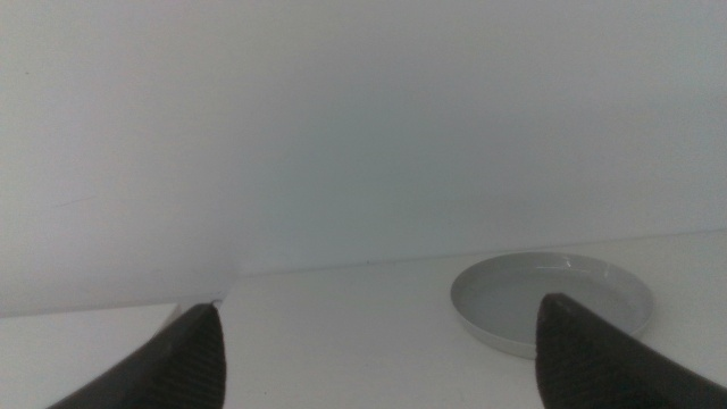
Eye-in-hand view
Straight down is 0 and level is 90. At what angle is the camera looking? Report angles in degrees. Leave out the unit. 72
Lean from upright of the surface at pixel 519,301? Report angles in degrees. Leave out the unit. 89
